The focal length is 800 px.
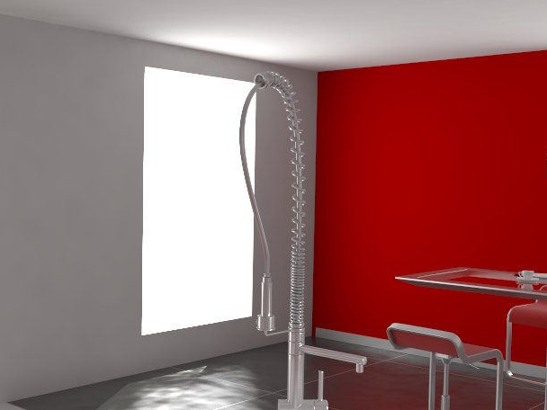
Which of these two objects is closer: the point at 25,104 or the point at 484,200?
the point at 25,104

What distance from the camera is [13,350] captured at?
5.35 metres

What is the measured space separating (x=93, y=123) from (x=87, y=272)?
1.10 m

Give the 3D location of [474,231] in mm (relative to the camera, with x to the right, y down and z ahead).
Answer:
(1691, 225, 6789)

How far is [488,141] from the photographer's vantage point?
22.0ft

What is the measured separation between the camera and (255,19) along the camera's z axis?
5.30 metres

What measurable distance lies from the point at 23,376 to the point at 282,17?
9.84ft

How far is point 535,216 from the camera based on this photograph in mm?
6450

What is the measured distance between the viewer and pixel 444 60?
6.95 metres

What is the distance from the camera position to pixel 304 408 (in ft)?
6.48

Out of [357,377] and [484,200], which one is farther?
[484,200]

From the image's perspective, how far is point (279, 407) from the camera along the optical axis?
197cm

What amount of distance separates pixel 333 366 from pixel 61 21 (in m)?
3.46

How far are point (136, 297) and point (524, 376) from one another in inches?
125

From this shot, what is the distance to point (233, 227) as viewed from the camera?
7355 mm

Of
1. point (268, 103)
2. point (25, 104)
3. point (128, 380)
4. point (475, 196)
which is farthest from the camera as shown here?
point (268, 103)

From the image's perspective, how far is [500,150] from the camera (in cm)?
664

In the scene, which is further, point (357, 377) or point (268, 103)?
point (268, 103)

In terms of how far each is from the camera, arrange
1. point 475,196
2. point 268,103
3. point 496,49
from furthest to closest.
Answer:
point 268,103 > point 475,196 > point 496,49

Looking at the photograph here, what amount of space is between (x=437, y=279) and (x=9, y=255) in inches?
111

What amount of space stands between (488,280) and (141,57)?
3.16m

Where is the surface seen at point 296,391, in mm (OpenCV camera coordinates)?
(57, 463, 1971)

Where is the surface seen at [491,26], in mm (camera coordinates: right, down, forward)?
(1467, -1201, 5461)
